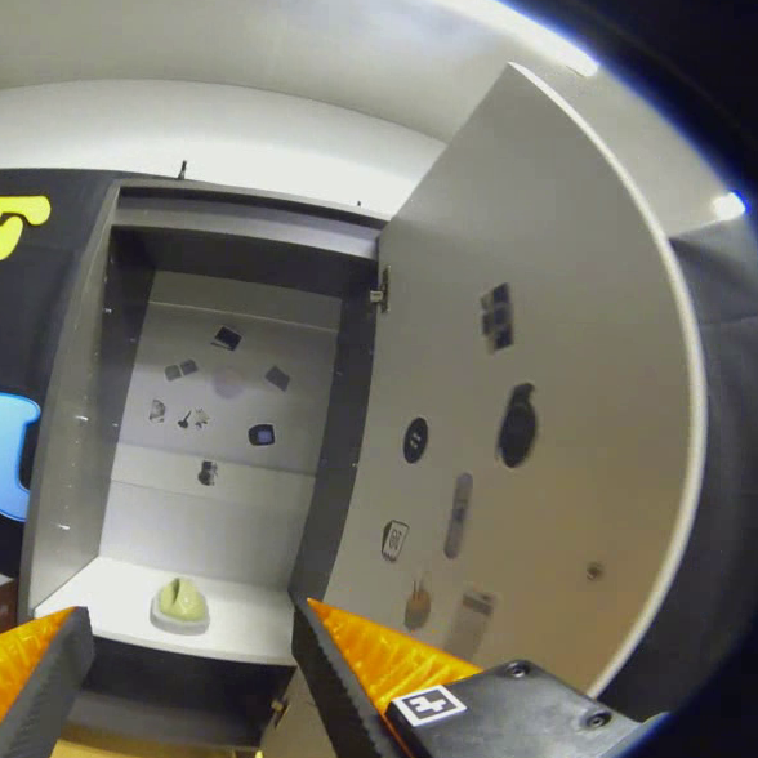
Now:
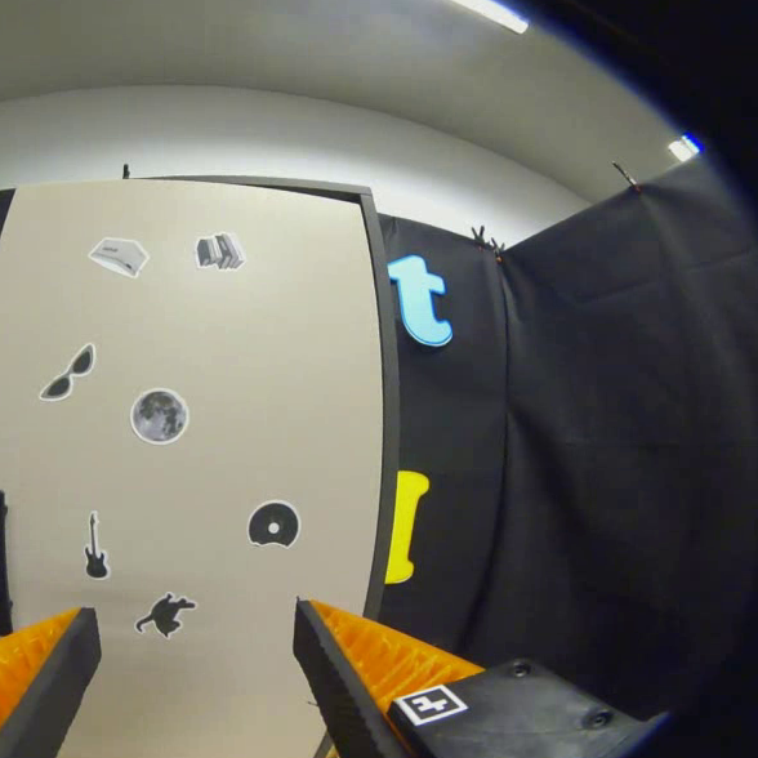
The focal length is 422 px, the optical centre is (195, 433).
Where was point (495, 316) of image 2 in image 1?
hidden
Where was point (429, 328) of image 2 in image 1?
hidden
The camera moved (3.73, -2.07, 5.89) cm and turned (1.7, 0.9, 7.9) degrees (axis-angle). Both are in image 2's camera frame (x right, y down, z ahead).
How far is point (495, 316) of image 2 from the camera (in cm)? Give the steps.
Match in image 1: hidden, so can't triangulate
Estimated depth ≈ 88.9 cm
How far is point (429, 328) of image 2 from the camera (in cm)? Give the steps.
Match in image 1: hidden, so can't triangulate
Estimated depth ≈ 87.0 cm
